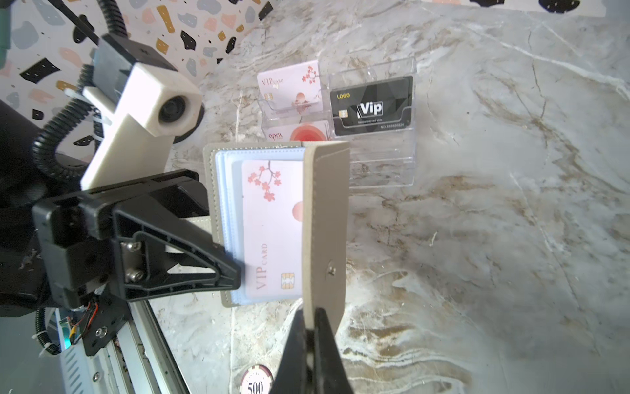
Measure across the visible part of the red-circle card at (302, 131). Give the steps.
Real size: about 9.1 cm
Edges: (265, 134), (330, 130)
Apparent size = sqrt((330 - 265)^2 + (134 - 130)^2) = 65 px
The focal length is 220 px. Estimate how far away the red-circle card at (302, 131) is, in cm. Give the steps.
Depth = focal length * real size / apparent size = 220 * 9.1 / 65 = 30.8 cm
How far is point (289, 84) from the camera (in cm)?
29.2
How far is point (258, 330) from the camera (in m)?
0.268
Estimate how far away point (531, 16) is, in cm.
34.8
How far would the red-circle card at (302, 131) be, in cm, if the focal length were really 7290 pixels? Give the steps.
Depth = focal length * real size / apparent size = 7290 * 9.1 / 65 = 1020.6 cm
